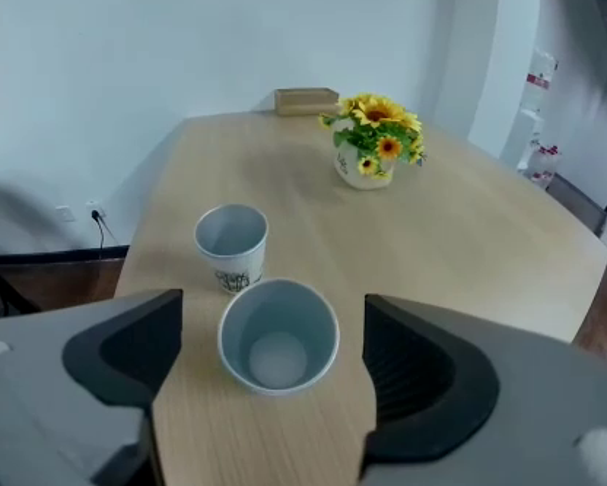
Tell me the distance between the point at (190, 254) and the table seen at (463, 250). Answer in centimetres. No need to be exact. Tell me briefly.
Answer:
About 42 centimetres.
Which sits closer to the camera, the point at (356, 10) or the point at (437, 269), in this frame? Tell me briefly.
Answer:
The point at (437, 269).
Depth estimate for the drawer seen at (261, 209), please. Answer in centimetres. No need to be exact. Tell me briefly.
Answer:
This photo doesn't show any drawer.
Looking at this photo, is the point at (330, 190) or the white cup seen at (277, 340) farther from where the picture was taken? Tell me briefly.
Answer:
My answer is the point at (330, 190).
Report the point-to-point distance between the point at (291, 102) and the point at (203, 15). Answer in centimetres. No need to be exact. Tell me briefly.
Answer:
It comes to 45 centimetres.
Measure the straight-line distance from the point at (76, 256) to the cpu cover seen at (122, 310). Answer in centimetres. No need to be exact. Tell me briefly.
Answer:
I don't see any cpu cover in this image.
